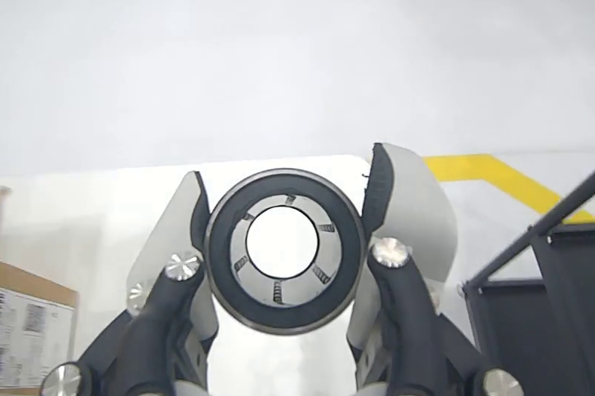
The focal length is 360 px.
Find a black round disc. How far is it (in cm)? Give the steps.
Position in the image: (269, 318)
Endpoints: (284, 169), (284, 332)
Apparent size = 332 - 169 = 163 px
Physical size ≈ 4.9 cm
Distance from the camera = focal length × physical size / apparent size = 360 × 4.9 / 163 = 10.8 cm
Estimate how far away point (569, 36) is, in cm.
149.2
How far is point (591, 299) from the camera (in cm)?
52.9
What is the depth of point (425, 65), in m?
1.44
